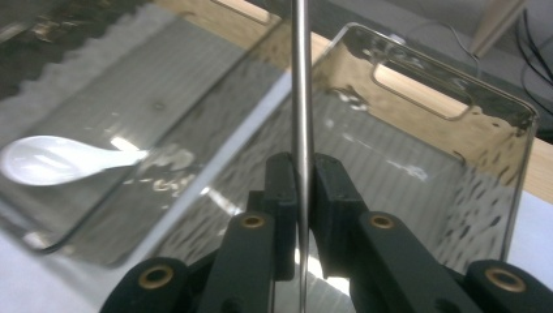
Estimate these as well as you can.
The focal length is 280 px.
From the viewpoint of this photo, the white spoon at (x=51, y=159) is 9 in away.
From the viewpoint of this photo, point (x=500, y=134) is 9 in away.
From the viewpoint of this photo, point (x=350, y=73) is 11 in away.
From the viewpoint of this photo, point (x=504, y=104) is 9 in away.
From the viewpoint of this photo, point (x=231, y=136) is 10 in away.
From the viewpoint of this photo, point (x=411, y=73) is 10 in away.
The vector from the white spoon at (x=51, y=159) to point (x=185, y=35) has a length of 7 in.
